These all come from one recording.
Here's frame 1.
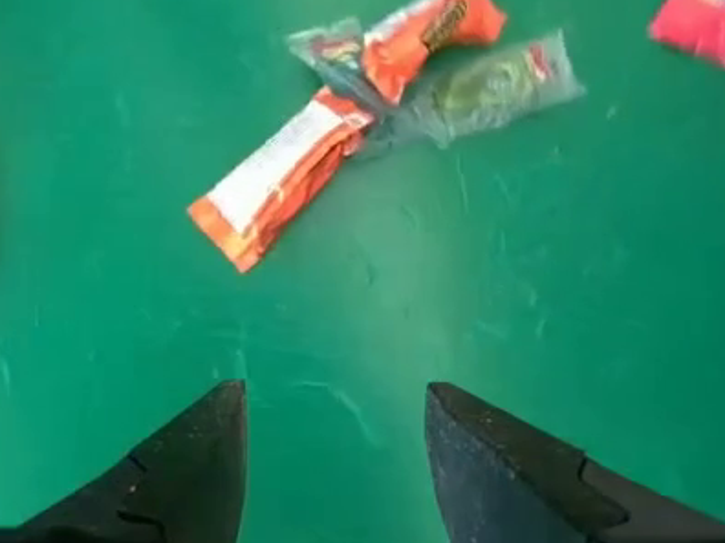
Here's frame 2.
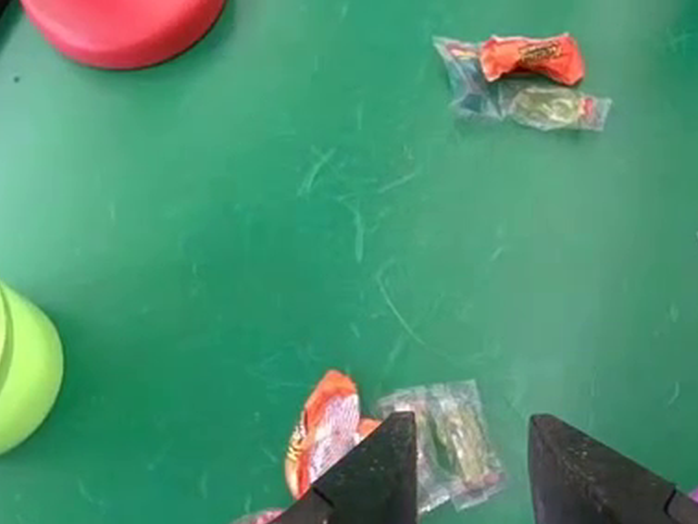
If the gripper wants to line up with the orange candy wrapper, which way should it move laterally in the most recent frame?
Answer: right
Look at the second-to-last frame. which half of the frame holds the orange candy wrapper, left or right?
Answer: left
